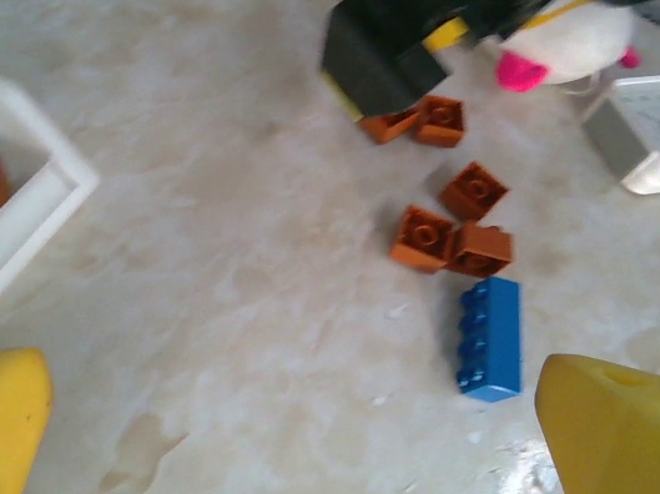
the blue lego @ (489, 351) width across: 3.0 centimetres
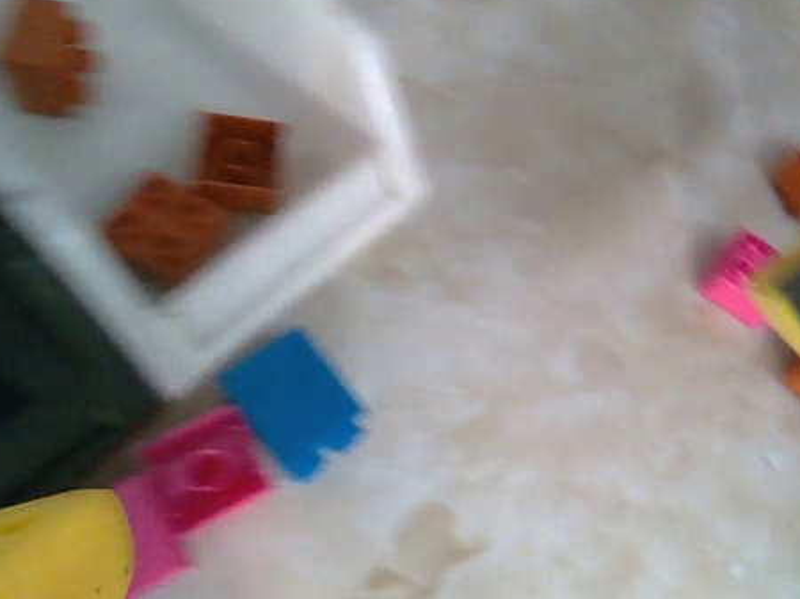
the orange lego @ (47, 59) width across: 3.4 centimetres
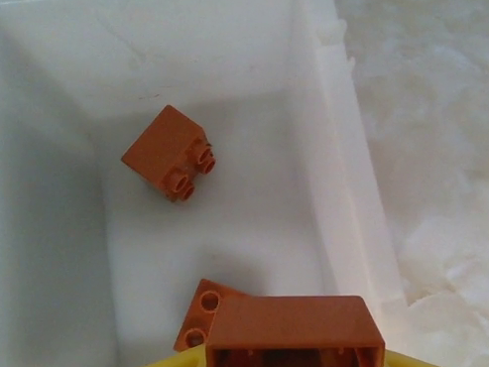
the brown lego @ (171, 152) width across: 3.2 centimetres
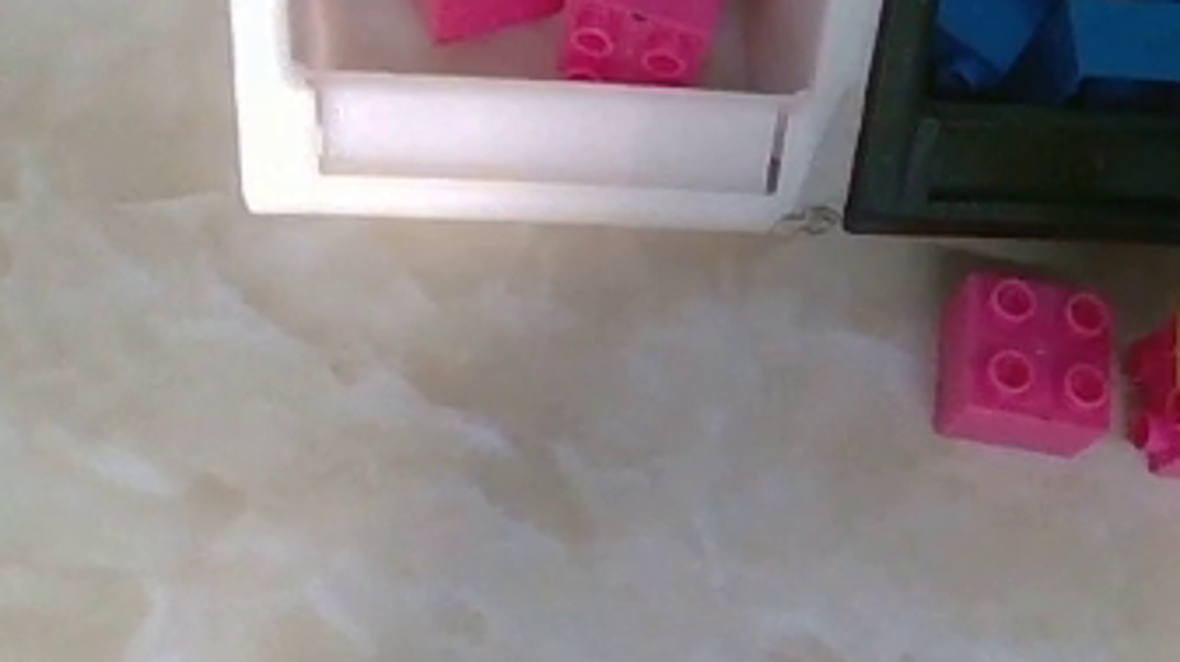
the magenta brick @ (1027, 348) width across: 3.5 centimetres
